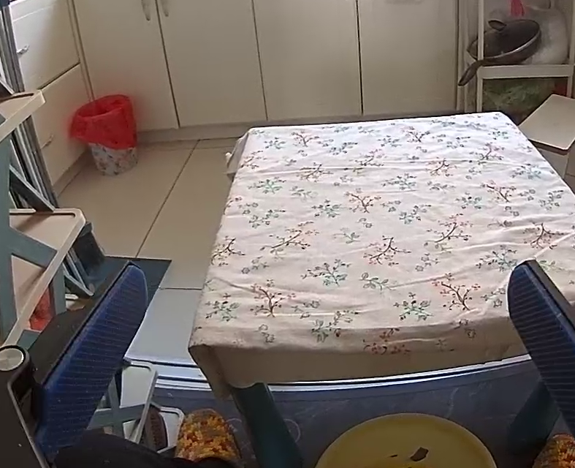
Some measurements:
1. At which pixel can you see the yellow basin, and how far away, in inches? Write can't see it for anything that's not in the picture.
480,458, 18.6 inches
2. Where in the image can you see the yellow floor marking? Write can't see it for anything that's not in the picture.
can't see it
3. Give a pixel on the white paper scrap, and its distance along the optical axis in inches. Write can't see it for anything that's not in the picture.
can't see it
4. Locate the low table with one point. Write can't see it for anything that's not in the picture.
416,225
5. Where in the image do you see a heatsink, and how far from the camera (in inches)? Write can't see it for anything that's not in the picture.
can't see it
